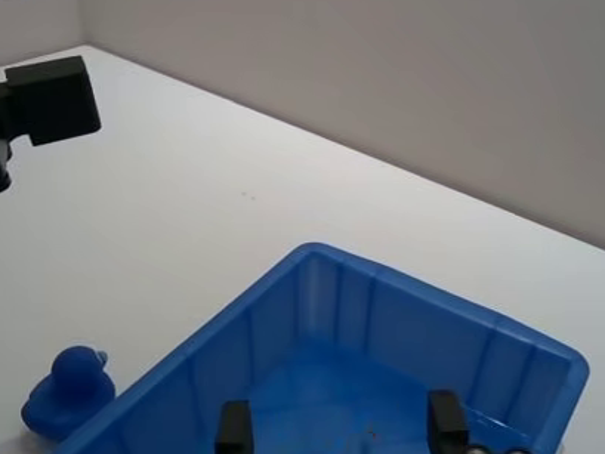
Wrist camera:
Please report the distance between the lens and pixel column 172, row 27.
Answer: 73.6 cm
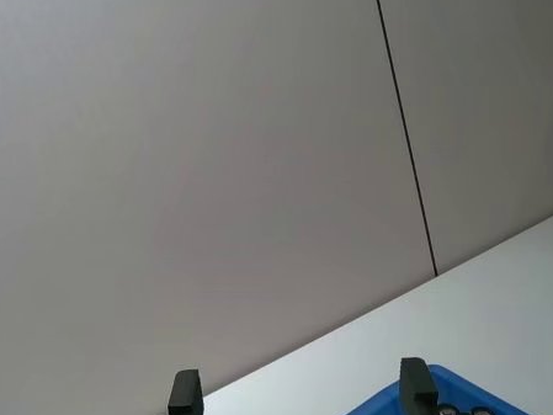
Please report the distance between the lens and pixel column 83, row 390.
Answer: 51.2 cm
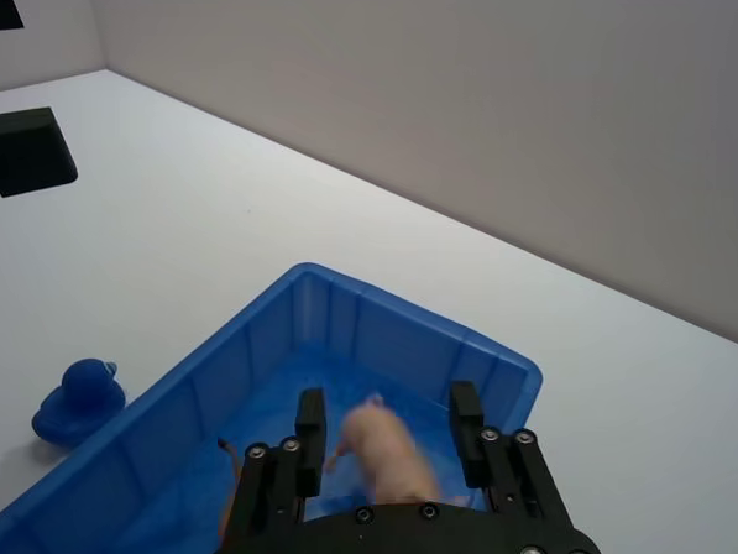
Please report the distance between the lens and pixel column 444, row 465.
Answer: 31.0 cm
